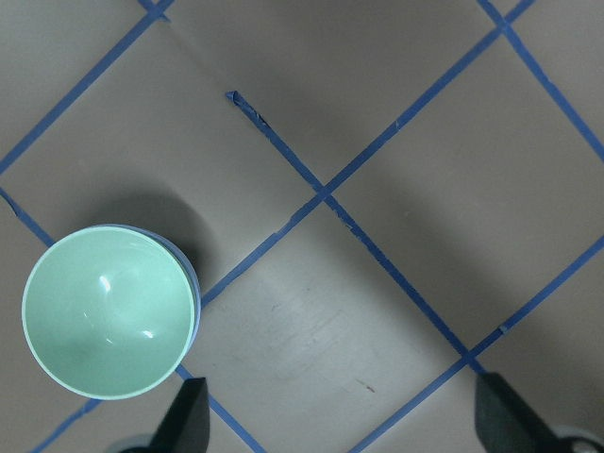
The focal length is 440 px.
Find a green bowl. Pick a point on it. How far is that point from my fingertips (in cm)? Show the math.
Where the fingertips would meet: pixel (338, 385), depth: about 16.0 cm
Green bowl: pixel (109, 297), depth: about 44.8 cm
Ahead = object depth - fingertip depth = 44.8 - 16.0 = 28.8 cm
Right of the fingertips: about -21.1 cm
Down from the fingertips: about 1.4 cm
Total distance = sqrt(ahead^2 + right^2 + down^2) = sqrt(28.8^2 + (-21.1)^2 + 1.4^2) = 35.7 cm
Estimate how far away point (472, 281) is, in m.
0.465
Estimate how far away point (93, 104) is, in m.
0.432
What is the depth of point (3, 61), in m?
0.424
